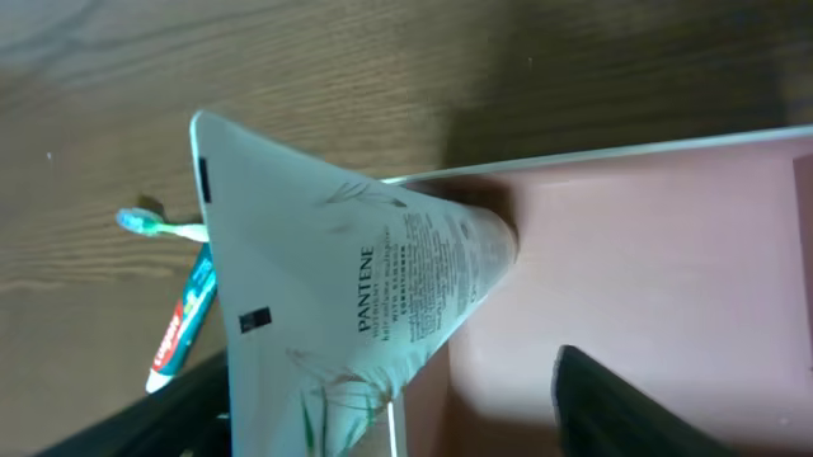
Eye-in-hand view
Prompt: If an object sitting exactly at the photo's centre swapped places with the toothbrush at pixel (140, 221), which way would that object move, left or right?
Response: Left

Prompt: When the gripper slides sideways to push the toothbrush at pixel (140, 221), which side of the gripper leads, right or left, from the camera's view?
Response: Left

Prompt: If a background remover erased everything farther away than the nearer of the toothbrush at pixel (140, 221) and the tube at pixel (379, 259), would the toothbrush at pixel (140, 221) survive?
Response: No

